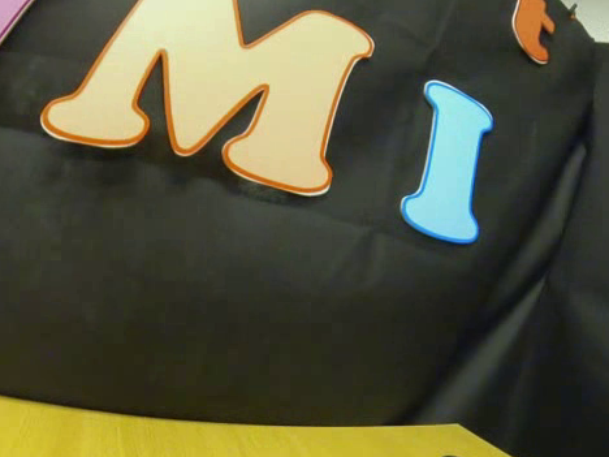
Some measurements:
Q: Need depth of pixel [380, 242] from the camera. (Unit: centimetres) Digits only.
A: 52.6
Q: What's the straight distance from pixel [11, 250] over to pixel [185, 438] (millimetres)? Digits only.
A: 305
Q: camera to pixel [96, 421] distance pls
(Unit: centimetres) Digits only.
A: 38.0
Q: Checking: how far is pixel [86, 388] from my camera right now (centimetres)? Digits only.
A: 39.8
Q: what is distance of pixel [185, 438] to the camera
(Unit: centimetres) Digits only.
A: 40.2
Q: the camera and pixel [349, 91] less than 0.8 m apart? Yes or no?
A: yes
